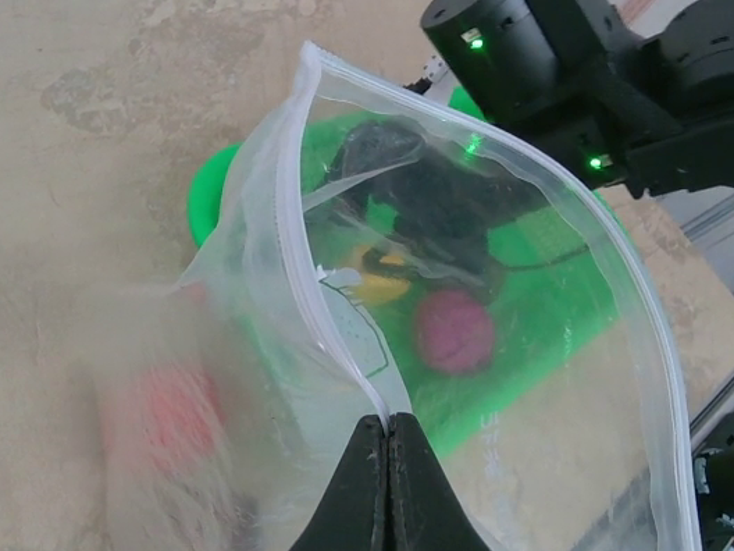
Would you say the surface at 131,152 sits under 100 centimeters away from the camera?
=> yes
How much more distant than the surface at 630,128 is the surface at 53,132, in cm? Digits only.
=> 23.4
In this picture, how far from the camera is the surface at 67,525, in cm? Digits only.
=> 35.0
Hey, which is nearer the camera, the surface at 711,28 or the surface at 7,405?
=> surface at 711,28
